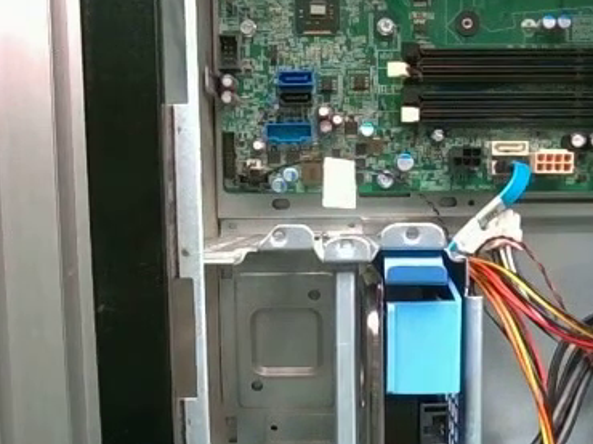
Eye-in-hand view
[request] Would the surface at (x=568, y=85) be more than 100 millimetres from the camera in this shot? True or false?
[reply] True
[request] distance camera the surface at (x=385, y=181)
Use millimetres.
[reply] 310
[request] Could you estimate how far the surface at (x=435, y=332) is from the camera, in millimetres?
[reply] 174
[request] depth from camera for the surface at (x=366, y=242)
Use millimetres.
[reply] 173
[request] Work out how far the surface at (x=32, y=361) is from the camera's viewpoint. Use millimetres.
[reply] 344
[request] How far does the surface at (x=375, y=318) lie from the point of view of this shot, in millimetres?
[reply] 183
[request] What's the depth of the surface at (x=576, y=242) in this frame, in millimetres?
[reply] 321
[request] Length of the straight line joining the surface at (x=385, y=181) and the surface at (x=568, y=85), in millimetres?
[reply] 99
